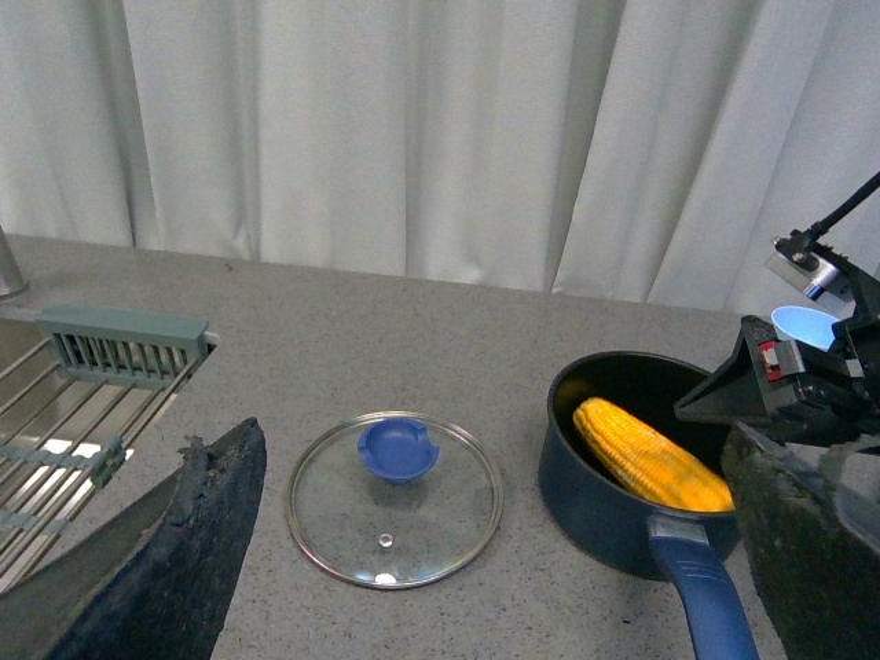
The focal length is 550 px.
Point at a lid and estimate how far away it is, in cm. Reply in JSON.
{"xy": [395, 498], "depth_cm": 43.2}
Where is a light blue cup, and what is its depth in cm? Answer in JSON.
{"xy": [805, 323], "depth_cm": 55.7}
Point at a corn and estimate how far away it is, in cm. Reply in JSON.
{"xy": [646, 461], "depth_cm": 39.6}
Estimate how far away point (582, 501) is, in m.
0.377
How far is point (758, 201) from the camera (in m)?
0.622
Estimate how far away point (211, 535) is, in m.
0.078
